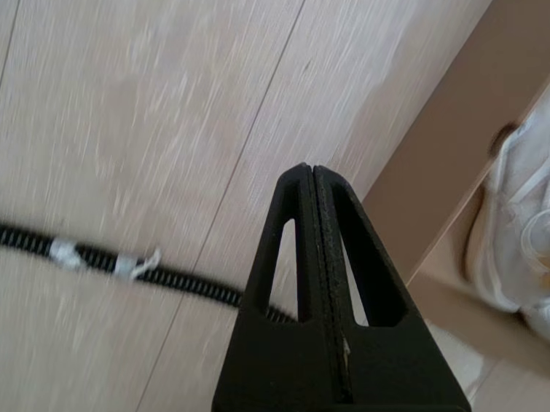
From the lens, pixel 221,318 is about 510 millimetres away.
The distance separating pixel 227,127 and pixel 365,105 is roughly 129 millimetres.
The vector from pixel 183,110 to pixel 221,318 has a length of 226 millimetres.
The depth of pixel 227,127 is 433 millimetres.
The real-world distance between pixel 283,119 and pixel 1,263 is approximately 301 millimetres.
Pixel 151,215 lies at roughly 456 millimetres from the camera.
Pixel 1,263 lies at roughly 448 millimetres from the camera.
